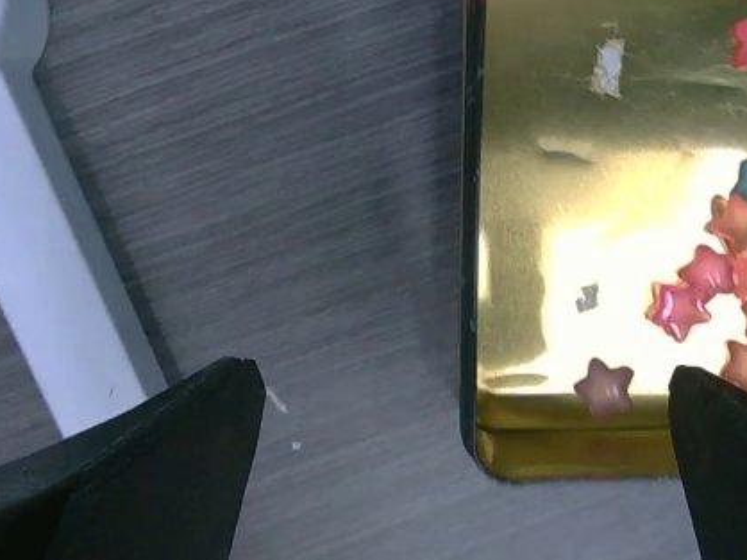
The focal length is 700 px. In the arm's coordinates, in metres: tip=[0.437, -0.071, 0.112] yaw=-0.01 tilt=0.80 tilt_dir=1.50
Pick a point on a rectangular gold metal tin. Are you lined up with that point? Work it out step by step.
Rectangular gold metal tin: at (590, 188)
Where the gripper would land, going straight down: (446, 320)
Error right in the image ≈ 0.049 m
Error up in the image ≈ 0.045 m
Image right, in the arm's axes = (cos(yaw), sin(yaw)) = (cos(-0.01), sin(-0.01)) = (1.000, -0.010)
Image up, in the arm's axes = (-sin(yaw), cos(yaw)) = (0.010, 1.000)
Move = error right × image right + error up × image up = 0.049 × (1.000, -0.010) + 0.045 × (0.010, 1.000) = (0.049, 0.045) m
New position = tip + move = (0.437, -0.071) + (0.049, 0.045) = (0.486, -0.026) m
Length of the move = √(0.049² + 0.045²) = 0.067 m
Lined up (within 0.02 m)? 0.067 ≥ 0.02, so no
